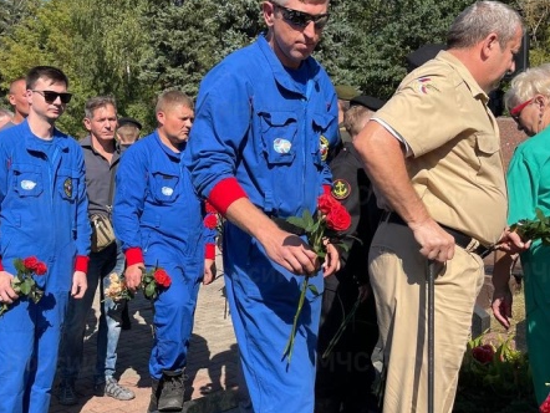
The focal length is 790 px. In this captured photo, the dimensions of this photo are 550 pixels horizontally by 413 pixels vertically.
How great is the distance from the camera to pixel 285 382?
305 cm

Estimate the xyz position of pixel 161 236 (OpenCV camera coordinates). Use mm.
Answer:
(-814, 217, 5628)

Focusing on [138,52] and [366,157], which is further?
[138,52]

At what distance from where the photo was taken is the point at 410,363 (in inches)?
124

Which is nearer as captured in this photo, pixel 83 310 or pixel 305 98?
pixel 305 98

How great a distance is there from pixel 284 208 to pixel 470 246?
0.76 m

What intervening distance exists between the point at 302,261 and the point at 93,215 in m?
4.55

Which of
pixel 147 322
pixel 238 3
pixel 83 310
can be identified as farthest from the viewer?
pixel 238 3

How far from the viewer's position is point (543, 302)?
11.9 feet

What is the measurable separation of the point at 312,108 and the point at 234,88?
38cm

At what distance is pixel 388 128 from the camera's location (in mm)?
2848

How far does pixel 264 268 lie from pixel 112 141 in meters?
4.73

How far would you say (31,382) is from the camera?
189 inches

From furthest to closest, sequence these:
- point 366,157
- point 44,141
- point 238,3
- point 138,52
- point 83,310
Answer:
point 138,52 → point 238,3 → point 83,310 → point 44,141 → point 366,157

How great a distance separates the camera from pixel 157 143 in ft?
18.8

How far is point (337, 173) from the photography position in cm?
454

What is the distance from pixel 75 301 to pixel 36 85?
2.10 metres

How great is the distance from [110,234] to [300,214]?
150 inches

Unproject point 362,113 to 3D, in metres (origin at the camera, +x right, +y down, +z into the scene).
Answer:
(0.53, -0.56, 4.75)

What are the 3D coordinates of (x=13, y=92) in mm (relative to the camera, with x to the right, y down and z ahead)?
(-2418, -1051, 7193)

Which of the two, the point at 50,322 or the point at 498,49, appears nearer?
the point at 498,49

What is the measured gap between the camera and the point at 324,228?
9.69ft

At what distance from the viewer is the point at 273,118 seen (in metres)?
3.10
